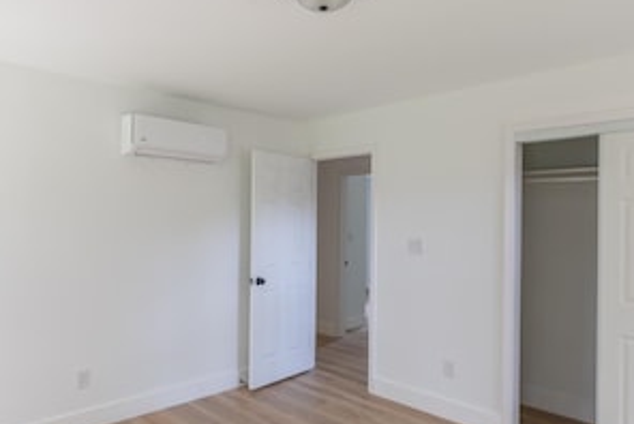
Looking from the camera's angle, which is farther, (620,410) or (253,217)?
(253,217)

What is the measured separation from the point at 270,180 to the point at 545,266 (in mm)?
2267

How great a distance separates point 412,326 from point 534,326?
38.2 inches

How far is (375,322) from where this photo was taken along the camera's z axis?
13.0 feet

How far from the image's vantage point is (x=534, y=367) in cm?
387

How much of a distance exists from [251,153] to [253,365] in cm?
176

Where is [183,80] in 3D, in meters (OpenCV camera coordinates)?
(-0.93, -0.89, 3.27)

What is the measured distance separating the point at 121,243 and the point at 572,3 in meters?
2.96

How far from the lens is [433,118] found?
3.67 meters

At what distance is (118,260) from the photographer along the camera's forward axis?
3.34 meters

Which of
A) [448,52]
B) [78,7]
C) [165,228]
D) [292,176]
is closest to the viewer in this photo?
[78,7]

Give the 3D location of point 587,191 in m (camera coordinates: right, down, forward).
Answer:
(1.90, -0.14, 3.60)

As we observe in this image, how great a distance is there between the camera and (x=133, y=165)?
3426 mm

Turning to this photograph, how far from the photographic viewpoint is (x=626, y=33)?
2.53 m

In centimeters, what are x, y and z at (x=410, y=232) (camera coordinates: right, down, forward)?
(69, 16, 379)

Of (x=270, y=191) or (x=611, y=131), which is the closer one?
(x=611, y=131)

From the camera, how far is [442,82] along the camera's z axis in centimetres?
336

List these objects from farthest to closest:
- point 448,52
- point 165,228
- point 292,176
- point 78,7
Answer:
point 292,176 > point 165,228 > point 448,52 > point 78,7

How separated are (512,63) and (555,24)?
0.57m

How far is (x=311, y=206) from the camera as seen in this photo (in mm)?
4560

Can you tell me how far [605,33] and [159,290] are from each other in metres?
3.17

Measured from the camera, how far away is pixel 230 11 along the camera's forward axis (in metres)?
2.21

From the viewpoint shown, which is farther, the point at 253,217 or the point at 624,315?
the point at 253,217
